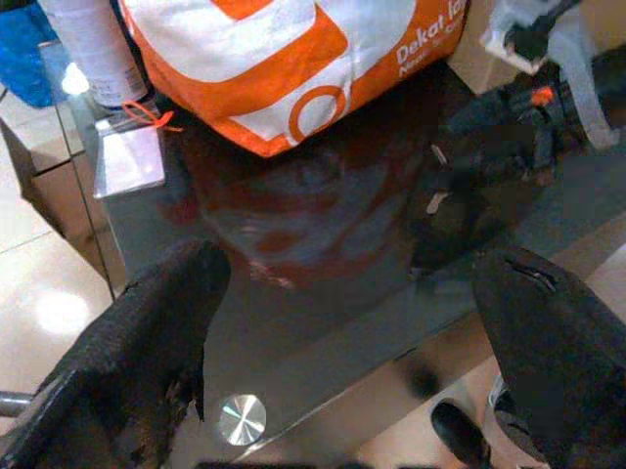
The surface at x=483, y=178 is less than 30 inches from camera, true?
yep
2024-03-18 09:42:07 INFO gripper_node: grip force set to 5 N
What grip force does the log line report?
The log line reports a grip force of 5 N.
Give me the depth of the surface at x=68, y=133.
~16.7 inches
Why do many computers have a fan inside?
The fan moves air over hot parts such as the processor to keep them from overheating.
Tell me if the white card seen at x=132, y=162 is beyond 10 inches from the camera.
yep
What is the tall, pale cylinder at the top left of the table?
A can or bottle
Work out how far the surface at x=62, y=262 is from the white card seen at x=132, y=162.
~25.2 inches
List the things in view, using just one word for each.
Bag, table, can, card, string, floor, gripper, slipper
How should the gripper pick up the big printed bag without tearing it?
Grip a fold of the bag gently and lift it slowly, since its contents may be heavy.
